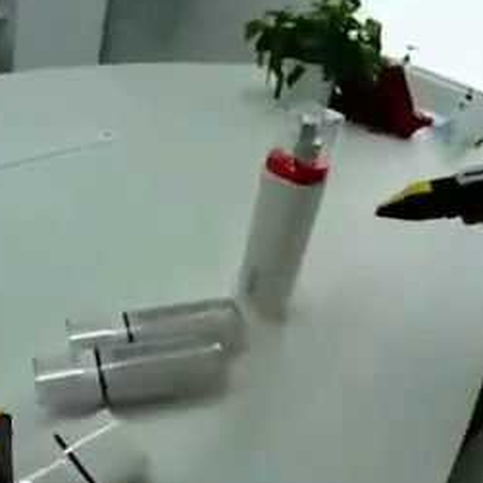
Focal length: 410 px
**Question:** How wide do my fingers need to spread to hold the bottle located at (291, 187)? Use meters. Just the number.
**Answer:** 0.044

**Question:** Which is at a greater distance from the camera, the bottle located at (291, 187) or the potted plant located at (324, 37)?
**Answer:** potted plant

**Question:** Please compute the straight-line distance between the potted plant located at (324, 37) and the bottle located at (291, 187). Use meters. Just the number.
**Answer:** 0.785

